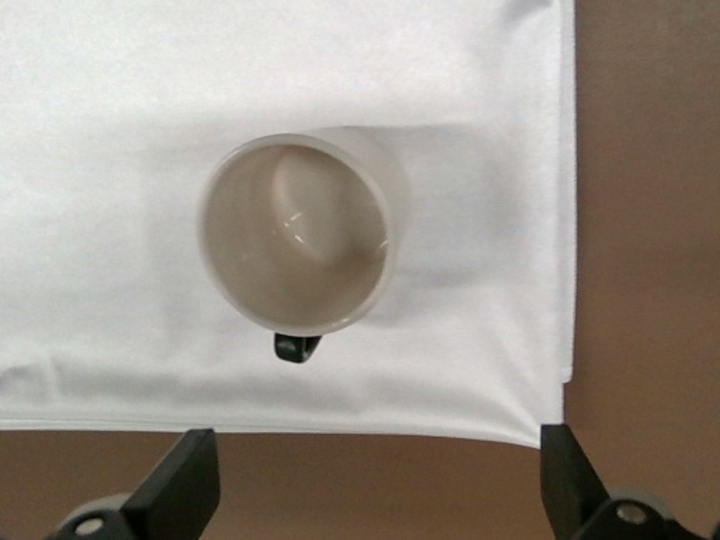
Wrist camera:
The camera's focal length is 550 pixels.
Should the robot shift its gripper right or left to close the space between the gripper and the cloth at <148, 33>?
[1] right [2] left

2

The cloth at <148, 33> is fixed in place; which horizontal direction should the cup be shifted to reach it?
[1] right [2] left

2

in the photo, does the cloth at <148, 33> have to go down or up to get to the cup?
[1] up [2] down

2

